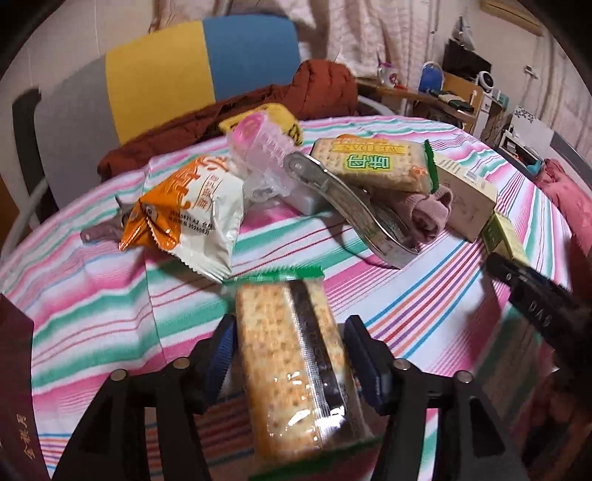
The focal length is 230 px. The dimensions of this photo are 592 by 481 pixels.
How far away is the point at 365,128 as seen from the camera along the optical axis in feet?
1.134

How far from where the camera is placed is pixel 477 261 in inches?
6.12

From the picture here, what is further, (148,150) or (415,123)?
(148,150)

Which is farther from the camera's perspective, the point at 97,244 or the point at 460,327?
the point at 97,244

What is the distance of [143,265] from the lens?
0.152 m

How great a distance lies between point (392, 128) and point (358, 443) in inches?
18.67

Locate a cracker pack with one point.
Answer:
(291, 366)

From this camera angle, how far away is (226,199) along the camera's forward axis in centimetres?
13.3

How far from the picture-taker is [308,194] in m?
0.174

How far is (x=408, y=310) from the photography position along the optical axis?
129 mm

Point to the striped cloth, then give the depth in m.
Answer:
[426, 296], 0.135 m

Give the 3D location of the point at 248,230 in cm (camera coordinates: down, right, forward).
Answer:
(-2.2, -3.3, 17.4)

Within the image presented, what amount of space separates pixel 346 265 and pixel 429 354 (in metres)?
0.081

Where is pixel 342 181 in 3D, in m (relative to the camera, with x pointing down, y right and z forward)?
(-0.056, 0.037, 0.154)

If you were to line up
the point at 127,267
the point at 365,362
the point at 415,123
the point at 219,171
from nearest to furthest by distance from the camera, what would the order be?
the point at 365,362
the point at 219,171
the point at 127,267
the point at 415,123

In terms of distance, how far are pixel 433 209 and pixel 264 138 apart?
0.413ft

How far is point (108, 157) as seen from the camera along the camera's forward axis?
48.5 centimetres

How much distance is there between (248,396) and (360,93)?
1.051m

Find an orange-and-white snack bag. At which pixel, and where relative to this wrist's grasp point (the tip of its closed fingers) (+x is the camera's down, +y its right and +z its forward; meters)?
(188, 211), offset (-0.062, -0.060, -0.010)

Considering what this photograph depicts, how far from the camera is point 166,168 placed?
25.0 centimetres
